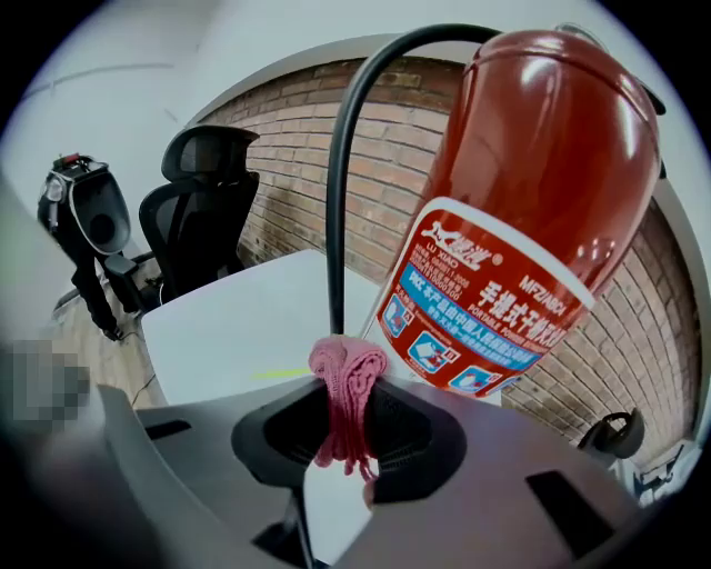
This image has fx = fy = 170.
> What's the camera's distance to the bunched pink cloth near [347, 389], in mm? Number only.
93
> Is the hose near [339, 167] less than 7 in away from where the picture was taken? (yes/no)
Yes
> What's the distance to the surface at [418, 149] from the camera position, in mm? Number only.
346
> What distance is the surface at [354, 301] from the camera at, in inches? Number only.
18.6
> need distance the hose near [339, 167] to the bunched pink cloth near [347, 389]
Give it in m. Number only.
0.151
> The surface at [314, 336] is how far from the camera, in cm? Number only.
35.2
